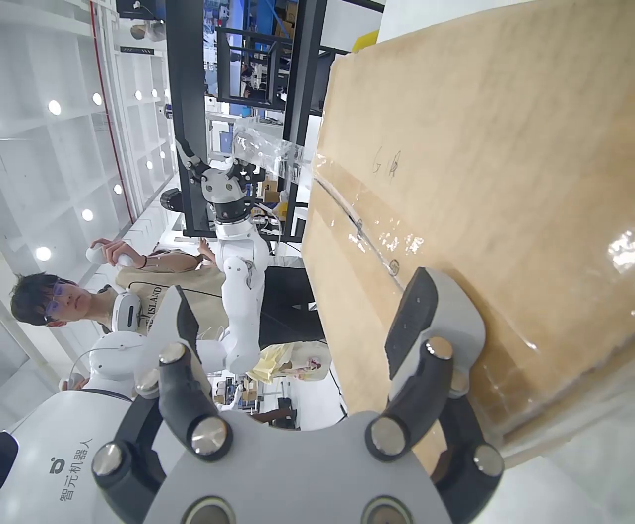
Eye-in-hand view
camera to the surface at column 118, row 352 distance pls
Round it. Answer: 19 inches
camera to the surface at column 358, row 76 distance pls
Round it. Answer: 8 inches
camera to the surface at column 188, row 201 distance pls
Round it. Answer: 29 inches
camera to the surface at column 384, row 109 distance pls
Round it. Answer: 7 inches
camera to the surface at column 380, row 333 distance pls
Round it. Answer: 7 inches
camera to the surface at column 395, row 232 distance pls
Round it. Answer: 6 inches
